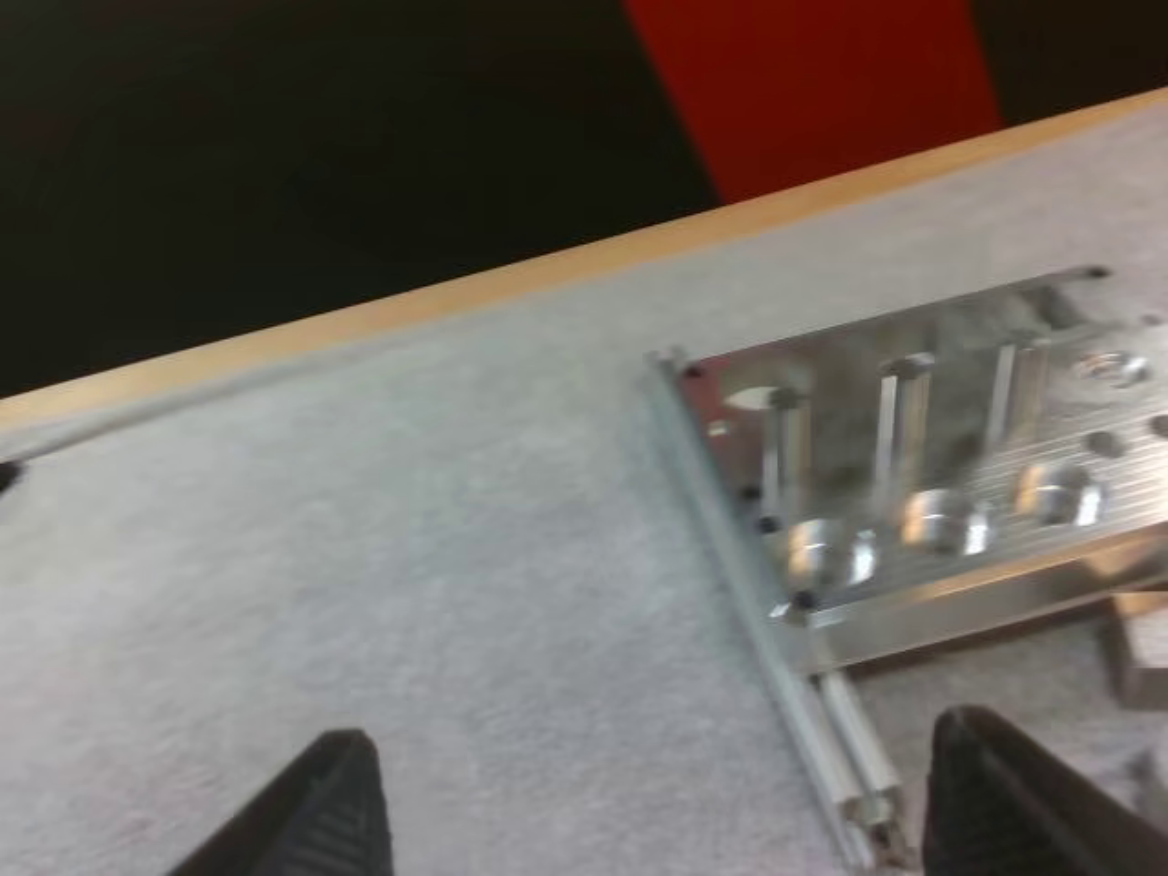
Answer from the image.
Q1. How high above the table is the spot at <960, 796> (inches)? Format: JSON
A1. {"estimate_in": 12.5}

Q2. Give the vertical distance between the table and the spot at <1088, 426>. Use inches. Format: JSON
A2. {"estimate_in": 2.3}

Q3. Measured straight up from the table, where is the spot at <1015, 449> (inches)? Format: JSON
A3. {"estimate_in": 2.2}

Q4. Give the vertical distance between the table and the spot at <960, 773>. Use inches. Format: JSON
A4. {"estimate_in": 12.6}

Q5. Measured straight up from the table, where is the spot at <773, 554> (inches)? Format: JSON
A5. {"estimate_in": 2.2}

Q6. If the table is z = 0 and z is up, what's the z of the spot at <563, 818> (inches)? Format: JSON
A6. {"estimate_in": 0.0}

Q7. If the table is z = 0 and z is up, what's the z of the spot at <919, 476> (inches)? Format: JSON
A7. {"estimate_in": 2.2}

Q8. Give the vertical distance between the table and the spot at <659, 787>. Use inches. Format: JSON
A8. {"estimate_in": 0.0}

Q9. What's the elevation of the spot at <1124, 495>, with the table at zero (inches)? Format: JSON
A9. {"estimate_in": 2.2}

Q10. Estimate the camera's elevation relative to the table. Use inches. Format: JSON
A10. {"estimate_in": 16.0}

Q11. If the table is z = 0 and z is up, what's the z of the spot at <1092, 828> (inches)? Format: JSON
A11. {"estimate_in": 13.0}

